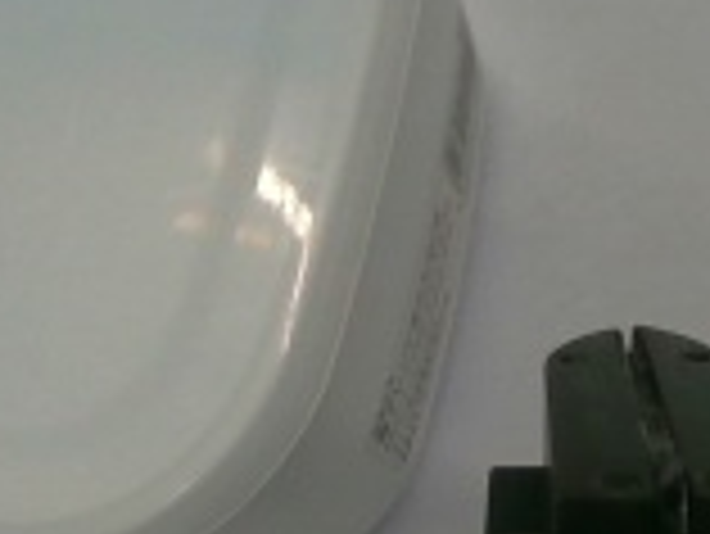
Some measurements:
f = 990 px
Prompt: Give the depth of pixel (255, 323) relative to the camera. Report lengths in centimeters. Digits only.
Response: 10.4

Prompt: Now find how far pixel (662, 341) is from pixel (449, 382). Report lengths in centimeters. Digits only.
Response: 6.1

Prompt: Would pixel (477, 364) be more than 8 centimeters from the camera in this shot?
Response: yes

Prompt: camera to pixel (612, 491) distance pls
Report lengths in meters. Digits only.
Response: 0.074

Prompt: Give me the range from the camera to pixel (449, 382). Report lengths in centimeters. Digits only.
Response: 16.6

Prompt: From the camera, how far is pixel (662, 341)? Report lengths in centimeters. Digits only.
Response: 10.9

